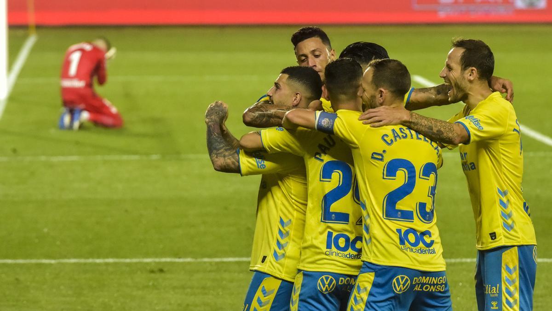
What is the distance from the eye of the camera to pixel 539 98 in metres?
35.4

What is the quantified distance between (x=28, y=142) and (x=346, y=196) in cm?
1959

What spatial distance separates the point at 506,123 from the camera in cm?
1073

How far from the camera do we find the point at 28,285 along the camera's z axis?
16234 millimetres

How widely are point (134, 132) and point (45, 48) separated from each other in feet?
65.6

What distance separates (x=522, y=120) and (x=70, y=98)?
8.04 metres

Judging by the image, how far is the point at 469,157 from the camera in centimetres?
1117

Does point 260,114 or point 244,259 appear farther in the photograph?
point 244,259

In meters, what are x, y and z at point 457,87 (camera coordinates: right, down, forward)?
(1.12, -0.42, 10.98)

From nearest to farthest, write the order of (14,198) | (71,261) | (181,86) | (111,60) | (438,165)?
1. (438,165)
2. (71,261)
3. (14,198)
4. (181,86)
5. (111,60)

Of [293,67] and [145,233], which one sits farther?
[145,233]

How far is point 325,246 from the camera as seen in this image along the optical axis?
32.6 ft

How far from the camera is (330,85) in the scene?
9.95 meters

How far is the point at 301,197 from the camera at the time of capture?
1055cm

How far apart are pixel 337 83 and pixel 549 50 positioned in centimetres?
3964

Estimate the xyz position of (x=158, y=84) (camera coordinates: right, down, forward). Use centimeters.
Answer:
(-263, -160, 4000)

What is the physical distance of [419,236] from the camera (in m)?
9.77

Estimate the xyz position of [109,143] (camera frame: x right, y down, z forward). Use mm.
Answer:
(-2757, -206, 29516)

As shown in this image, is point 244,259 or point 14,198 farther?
point 14,198

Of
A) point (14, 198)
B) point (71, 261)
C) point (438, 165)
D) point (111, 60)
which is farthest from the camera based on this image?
point (111, 60)

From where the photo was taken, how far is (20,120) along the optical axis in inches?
1287

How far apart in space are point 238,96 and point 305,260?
86.4ft

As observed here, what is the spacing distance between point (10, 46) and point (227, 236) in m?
32.5
